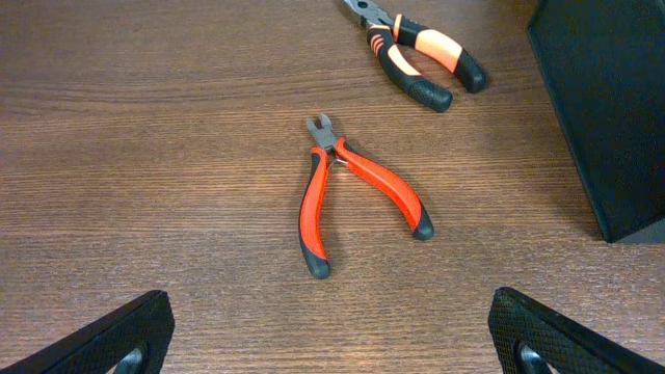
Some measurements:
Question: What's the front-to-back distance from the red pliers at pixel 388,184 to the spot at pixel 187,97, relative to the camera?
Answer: ~63 millimeters

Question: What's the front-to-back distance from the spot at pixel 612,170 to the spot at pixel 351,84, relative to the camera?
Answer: ~78 millimeters

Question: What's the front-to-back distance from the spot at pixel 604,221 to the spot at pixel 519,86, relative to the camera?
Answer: ~57 millimeters

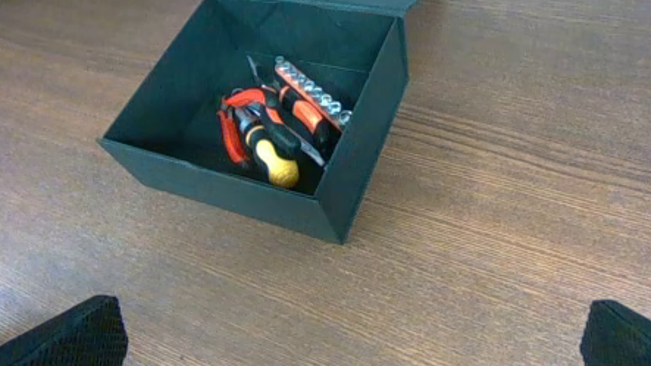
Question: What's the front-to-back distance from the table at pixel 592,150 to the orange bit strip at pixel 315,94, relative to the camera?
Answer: ~63 millimeters

